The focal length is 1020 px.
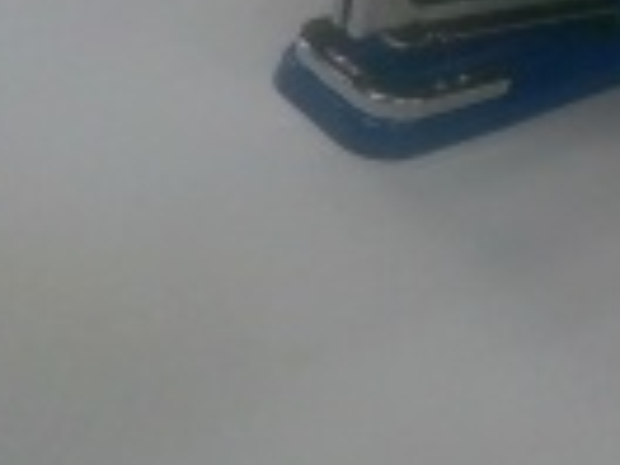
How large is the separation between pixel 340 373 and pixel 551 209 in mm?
89

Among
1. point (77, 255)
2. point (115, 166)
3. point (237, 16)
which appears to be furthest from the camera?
point (237, 16)

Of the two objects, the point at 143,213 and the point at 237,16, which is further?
the point at 237,16

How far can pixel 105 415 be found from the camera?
20.2 cm

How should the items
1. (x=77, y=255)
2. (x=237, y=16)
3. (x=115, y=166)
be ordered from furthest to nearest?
(x=237, y=16), (x=115, y=166), (x=77, y=255)

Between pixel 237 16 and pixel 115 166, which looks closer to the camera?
pixel 115 166

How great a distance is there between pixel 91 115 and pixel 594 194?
0.141 metres

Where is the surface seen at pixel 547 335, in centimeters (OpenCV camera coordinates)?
(5.4, 2.4, 23.6)

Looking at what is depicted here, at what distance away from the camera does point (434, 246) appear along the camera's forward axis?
25.8 centimetres

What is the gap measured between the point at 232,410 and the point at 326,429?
0.064 ft

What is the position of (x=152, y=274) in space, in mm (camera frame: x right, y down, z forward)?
(-37, 10, 237)

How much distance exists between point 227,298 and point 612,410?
8.8 centimetres

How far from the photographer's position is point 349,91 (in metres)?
0.285

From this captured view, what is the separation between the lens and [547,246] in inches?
10.35

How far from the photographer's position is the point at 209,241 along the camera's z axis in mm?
249

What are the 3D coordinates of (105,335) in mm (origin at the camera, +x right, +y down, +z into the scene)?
(-45, 23, 220)

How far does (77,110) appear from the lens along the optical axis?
288 mm

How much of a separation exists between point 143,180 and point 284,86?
0.201ft

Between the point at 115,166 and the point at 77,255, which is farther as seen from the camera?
the point at 115,166

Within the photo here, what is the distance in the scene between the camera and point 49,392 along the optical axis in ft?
0.672

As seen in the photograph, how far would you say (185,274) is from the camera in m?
0.238

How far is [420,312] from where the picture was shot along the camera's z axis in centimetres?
23.8

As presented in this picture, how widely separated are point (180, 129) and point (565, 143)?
112mm
